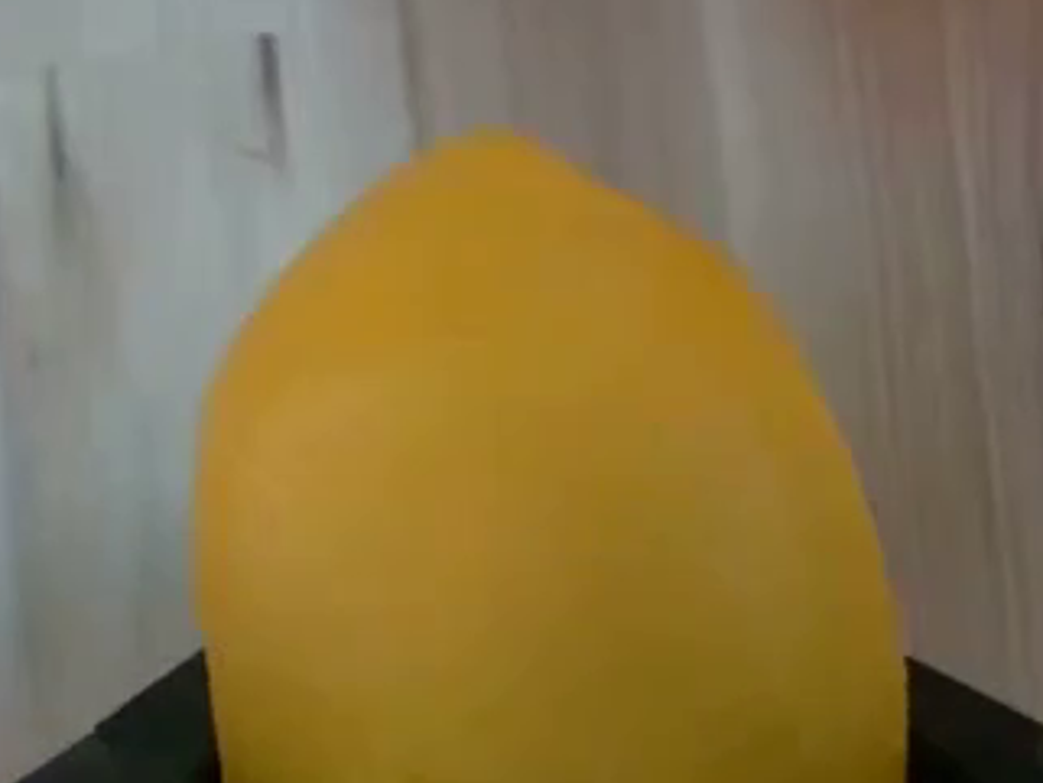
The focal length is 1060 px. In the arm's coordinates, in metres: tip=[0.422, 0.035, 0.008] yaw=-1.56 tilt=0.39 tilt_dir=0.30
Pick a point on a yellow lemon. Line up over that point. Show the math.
Yellow lemon: pixel (553, 592)
Spot straight below the gripper: (542, 656)
Gap right in the picture ~ 0.002 m
Gap up in the picture ~ 0.010 m
Picture right, in the arm's axes = (cos(yaw), sin(yaw)) = (cos(-1.56), sin(-1.56)) = (0.011, -1.000)
Picture up, in the arm's axes = (-sin(yaw), cos(yaw)) = (1.000, 0.011)
Move = gap right * picture right + gap up * picture up = 0.002 * (0.011, -1.000) + 0.010 * (1.000, 0.011) = (0.010, -0.002) m
Goal = tip + move = (0.422, 0.035) + (0.010, -0.002) = (0.432, 0.033) m
Length of the move = sqrt(0.010**2 + (-0.002)**2) = 0.010 m
Lined up before the move (within 0.02 m)? 0.010 < 0.02, so yes
